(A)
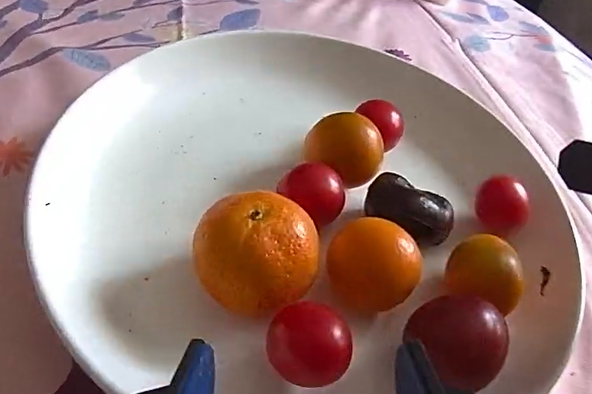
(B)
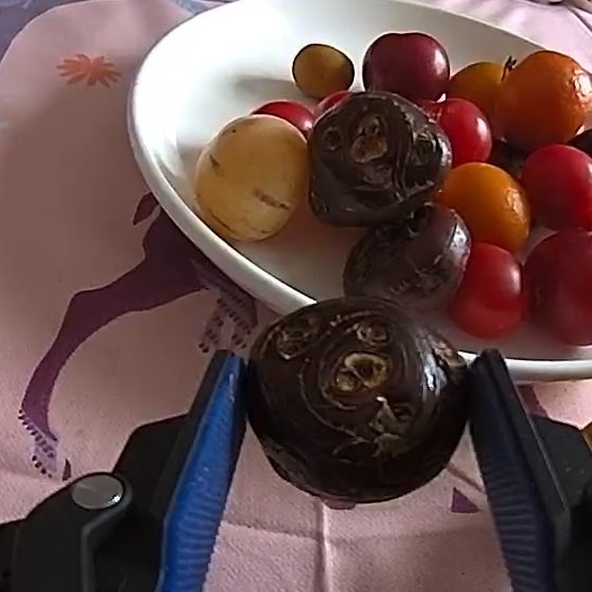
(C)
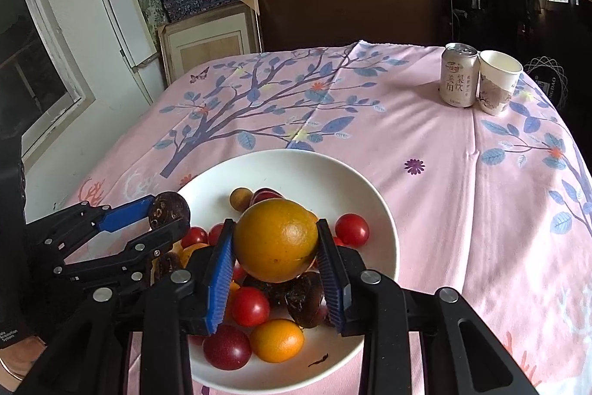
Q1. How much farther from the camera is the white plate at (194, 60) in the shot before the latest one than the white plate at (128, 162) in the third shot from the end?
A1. 2.4 in.

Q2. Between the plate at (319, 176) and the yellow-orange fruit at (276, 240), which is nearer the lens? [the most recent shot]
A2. The yellow-orange fruit.

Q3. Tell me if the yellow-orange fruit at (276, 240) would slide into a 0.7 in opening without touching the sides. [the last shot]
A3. No.

